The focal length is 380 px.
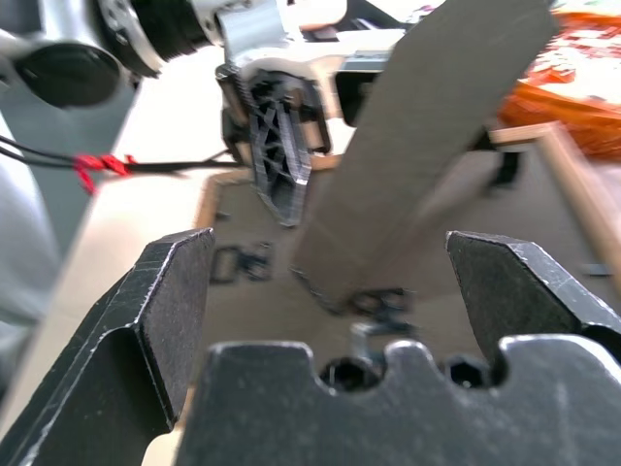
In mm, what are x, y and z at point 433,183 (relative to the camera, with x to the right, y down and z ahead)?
(49, -19, 146)

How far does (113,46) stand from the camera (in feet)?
0.828

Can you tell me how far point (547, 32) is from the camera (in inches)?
4.32

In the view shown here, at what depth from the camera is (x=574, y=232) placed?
0.211 m

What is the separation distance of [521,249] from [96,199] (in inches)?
14.72

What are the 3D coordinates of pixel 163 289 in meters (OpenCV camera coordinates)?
(-0.025, 0.010, 0.067)

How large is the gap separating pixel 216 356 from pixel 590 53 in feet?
1.633

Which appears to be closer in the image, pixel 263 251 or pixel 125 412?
pixel 125 412

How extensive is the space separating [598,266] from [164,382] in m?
0.218

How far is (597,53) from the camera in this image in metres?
0.389

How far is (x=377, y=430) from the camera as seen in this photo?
0.044 metres

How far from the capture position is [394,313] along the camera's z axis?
0.619ft

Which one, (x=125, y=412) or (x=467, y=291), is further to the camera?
(x=467, y=291)

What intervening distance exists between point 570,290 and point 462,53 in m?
0.093

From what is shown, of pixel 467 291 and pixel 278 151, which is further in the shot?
pixel 278 151

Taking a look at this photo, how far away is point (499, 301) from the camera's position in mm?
80

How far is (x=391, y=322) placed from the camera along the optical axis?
0.609ft

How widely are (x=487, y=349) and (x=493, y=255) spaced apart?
2.2cm

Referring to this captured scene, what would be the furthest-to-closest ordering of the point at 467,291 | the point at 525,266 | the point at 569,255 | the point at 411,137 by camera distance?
1. the point at 569,255
2. the point at 411,137
3. the point at 467,291
4. the point at 525,266

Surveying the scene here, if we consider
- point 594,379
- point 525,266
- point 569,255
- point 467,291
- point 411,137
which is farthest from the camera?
point 569,255

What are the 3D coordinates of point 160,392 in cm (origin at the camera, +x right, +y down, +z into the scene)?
(-2.5, 2.8, 6.6)

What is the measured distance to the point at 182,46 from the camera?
0.263m
